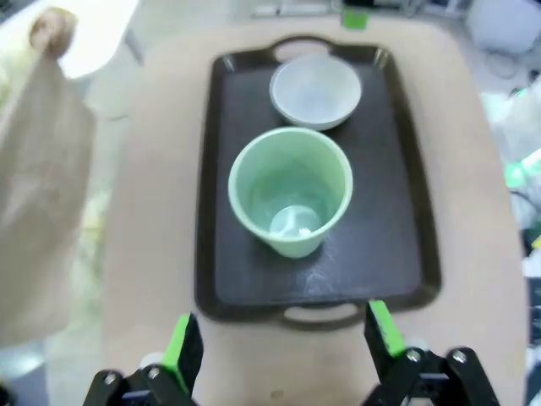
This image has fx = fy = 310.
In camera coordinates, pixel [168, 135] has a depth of 44 cm.
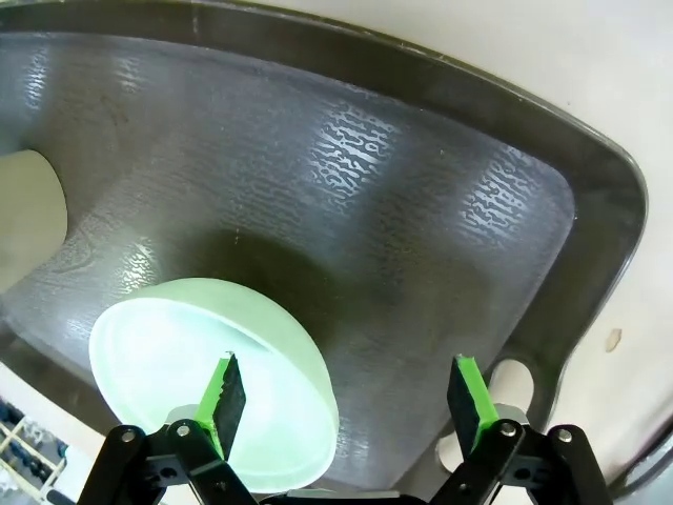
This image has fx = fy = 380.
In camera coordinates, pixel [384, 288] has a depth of 17 cm.
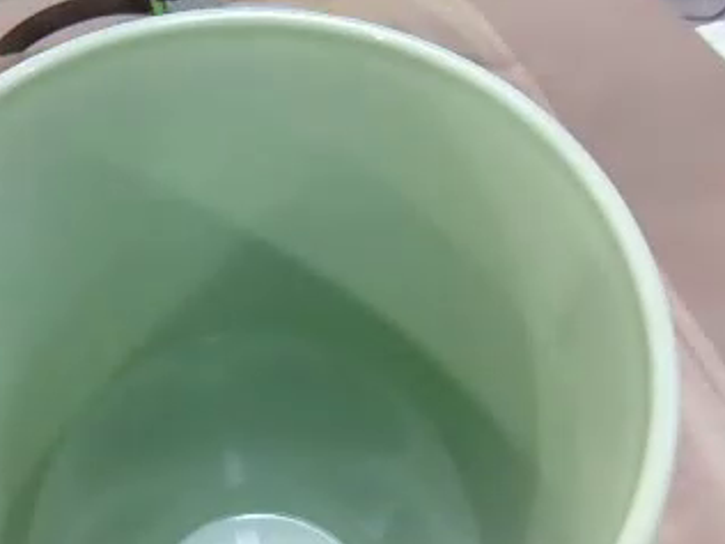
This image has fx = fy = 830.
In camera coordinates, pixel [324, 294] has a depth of 14 cm.
